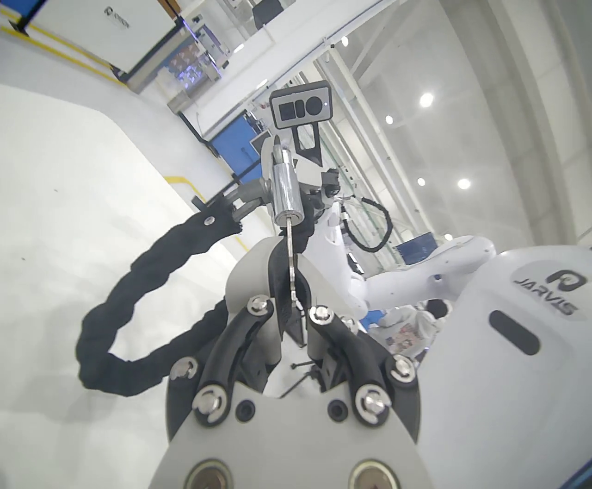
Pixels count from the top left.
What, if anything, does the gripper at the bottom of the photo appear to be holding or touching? A thin metal rod or strip
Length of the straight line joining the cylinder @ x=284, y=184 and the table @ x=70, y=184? ~40.9 cm
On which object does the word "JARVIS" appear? The white robot body on the right
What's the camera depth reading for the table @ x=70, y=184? ~32.9 cm
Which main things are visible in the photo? A gripper, white robot parts, a black sleeved cable, a white surface and ceiling lights
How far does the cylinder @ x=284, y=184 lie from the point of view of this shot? ~12.9 cm
